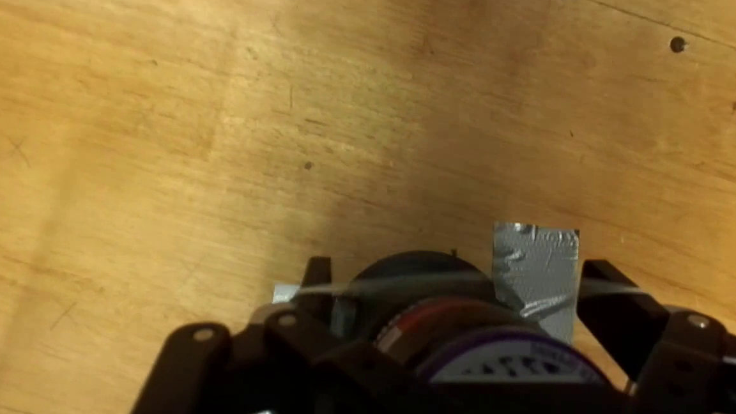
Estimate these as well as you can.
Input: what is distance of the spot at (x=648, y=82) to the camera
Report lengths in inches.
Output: Around 11 inches.
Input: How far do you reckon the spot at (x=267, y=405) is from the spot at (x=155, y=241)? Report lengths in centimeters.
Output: Around 15 centimeters.
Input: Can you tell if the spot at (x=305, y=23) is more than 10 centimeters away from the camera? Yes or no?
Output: Yes.
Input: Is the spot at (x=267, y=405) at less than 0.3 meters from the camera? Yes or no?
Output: Yes.
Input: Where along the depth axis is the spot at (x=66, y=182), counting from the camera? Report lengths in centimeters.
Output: Around 24 centimeters.
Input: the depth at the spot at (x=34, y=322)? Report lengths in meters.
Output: Around 0.23 meters.
